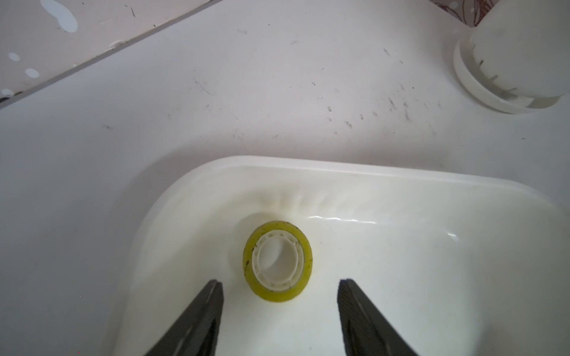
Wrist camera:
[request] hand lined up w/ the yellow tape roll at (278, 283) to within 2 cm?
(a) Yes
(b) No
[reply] (b)
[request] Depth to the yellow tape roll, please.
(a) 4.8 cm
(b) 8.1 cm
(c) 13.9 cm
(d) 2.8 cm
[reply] (c)
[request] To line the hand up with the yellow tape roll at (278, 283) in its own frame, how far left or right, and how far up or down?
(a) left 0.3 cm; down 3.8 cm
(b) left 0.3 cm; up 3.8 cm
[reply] (a)
